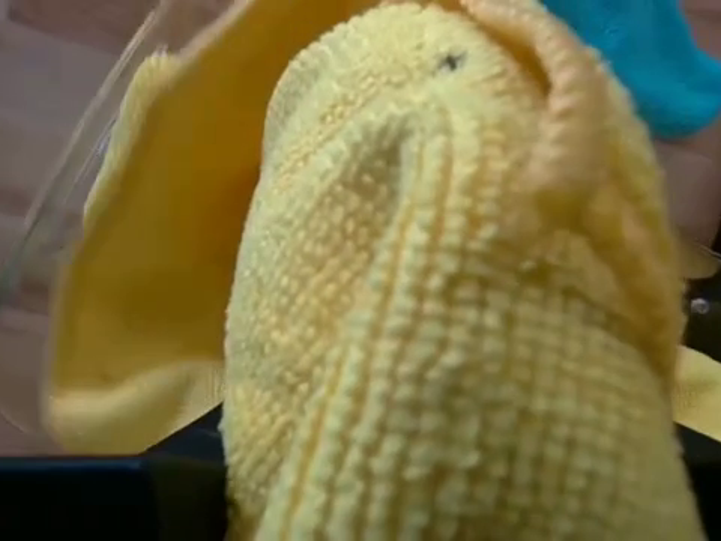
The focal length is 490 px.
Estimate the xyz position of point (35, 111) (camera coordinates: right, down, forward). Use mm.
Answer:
(-156, -76, 235)

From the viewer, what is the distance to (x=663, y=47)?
0.238 m

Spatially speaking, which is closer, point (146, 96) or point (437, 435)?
point (437, 435)

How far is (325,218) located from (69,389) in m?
0.107

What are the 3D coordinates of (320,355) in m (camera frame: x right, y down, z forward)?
(-0.005, 0.011, 0.062)

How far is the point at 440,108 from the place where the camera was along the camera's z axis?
0.206 feet

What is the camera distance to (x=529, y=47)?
0.225 ft

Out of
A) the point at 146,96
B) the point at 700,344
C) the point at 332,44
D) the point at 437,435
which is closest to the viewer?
the point at 437,435

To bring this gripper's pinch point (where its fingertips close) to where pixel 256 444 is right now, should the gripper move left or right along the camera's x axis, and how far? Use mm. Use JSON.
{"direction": "left", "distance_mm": 25}

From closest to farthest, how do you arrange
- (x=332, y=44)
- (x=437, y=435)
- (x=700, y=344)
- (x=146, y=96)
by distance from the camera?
1. (x=437, y=435)
2. (x=332, y=44)
3. (x=146, y=96)
4. (x=700, y=344)

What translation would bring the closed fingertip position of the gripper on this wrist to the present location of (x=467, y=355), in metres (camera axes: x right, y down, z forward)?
(-0.001, -0.010, -0.055)

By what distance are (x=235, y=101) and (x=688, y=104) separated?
0.736 feet

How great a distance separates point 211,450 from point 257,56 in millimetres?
115

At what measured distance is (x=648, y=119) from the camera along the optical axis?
0.236 meters

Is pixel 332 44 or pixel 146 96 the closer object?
pixel 332 44

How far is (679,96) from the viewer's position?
23.7 cm

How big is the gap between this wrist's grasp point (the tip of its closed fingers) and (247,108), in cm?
8.6

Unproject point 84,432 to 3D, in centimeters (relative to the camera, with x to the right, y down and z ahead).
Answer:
(-7.2, 4.2, 12.8)

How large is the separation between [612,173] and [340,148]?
0.120ft

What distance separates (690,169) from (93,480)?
0.306 m

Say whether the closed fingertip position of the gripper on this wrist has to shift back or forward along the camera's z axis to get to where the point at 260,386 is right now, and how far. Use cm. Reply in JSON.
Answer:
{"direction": "back", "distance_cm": 4.3}

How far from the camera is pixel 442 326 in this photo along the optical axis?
0.179 ft

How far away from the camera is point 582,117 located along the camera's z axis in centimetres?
6.1

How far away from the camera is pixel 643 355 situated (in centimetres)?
6.3

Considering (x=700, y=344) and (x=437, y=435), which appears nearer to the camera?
(x=437, y=435)

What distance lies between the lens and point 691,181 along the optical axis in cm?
25.9
